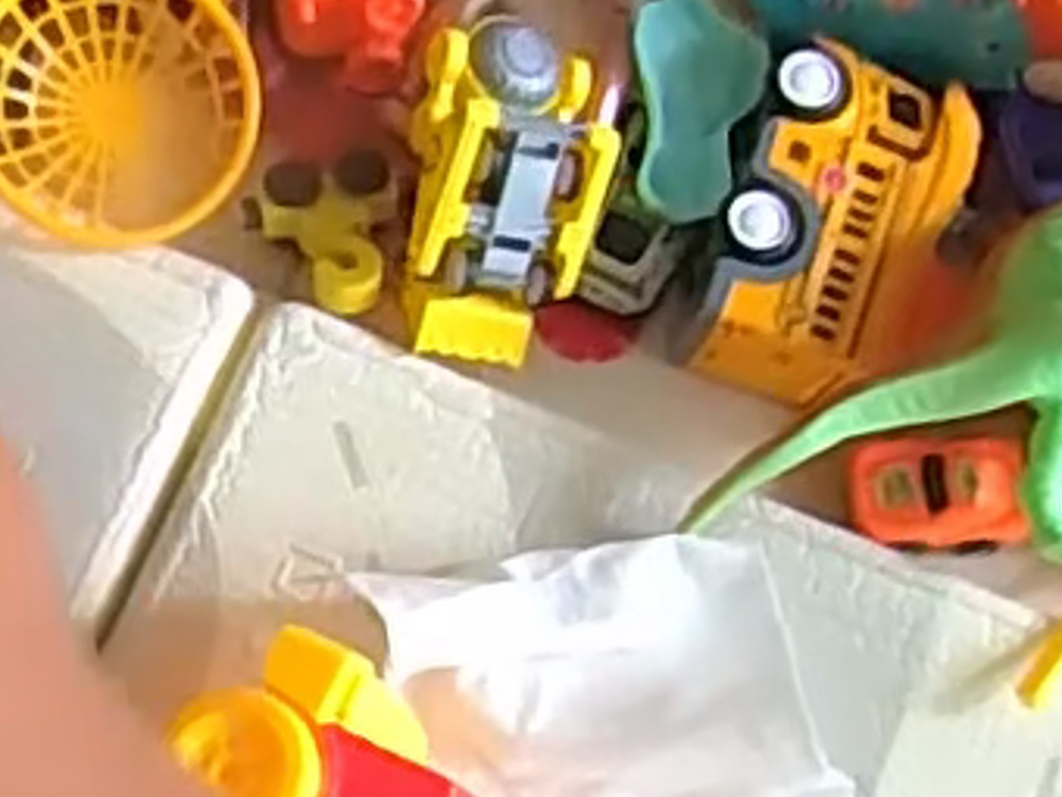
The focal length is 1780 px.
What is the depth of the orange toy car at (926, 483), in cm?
46.4
